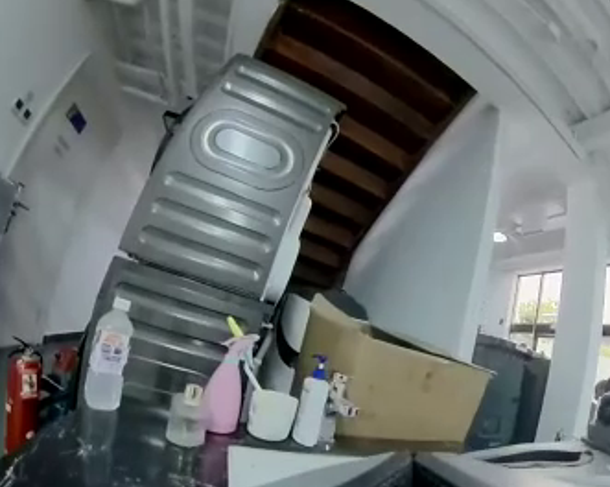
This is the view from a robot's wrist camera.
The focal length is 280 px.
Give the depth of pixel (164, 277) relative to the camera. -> 88.0 cm.
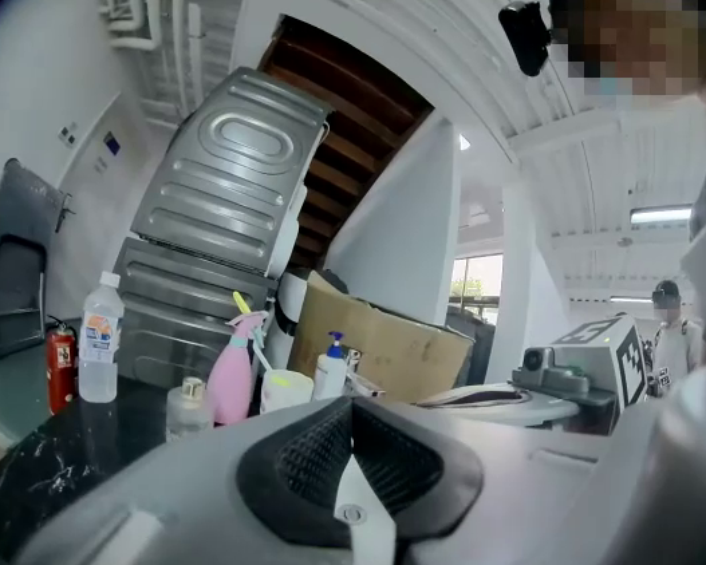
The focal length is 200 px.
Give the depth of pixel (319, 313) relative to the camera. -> 70.7 cm.
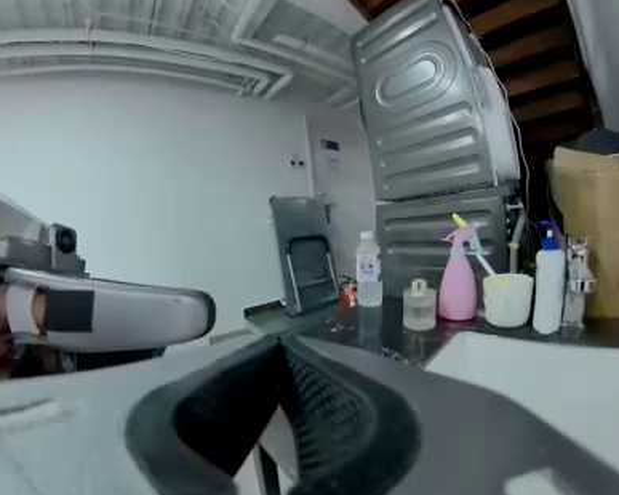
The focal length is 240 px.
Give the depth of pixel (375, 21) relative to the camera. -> 81.7 cm.
